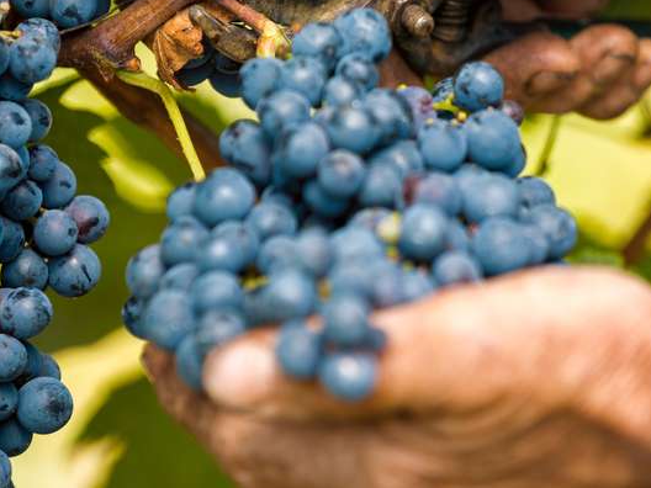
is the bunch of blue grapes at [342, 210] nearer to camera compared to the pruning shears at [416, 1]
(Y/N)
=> Y.
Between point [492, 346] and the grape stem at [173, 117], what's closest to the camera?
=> Point [492, 346].
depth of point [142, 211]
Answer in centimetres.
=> 75 centimetres.
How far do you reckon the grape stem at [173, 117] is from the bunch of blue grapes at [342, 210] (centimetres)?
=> 11 centimetres.
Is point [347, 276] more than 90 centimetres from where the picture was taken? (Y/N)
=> N.
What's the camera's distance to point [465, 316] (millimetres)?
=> 414 millimetres.
